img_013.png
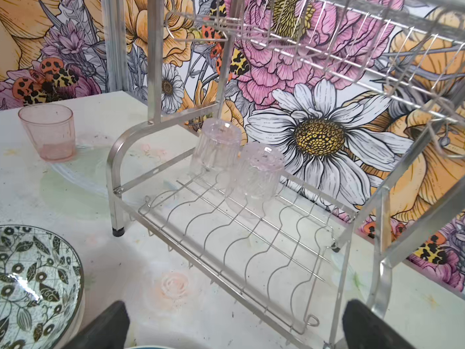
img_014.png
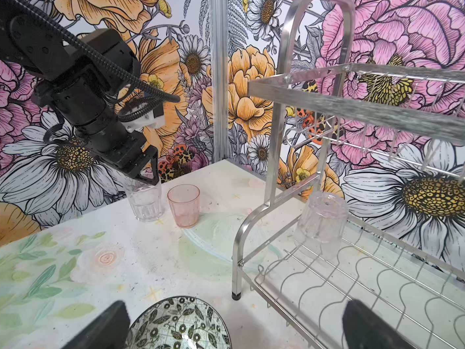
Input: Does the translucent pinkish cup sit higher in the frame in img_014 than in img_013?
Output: No.
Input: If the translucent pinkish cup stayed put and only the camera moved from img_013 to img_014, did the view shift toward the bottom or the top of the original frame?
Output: The top.
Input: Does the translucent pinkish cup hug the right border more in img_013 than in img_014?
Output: No.
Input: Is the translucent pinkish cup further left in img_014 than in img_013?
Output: No.
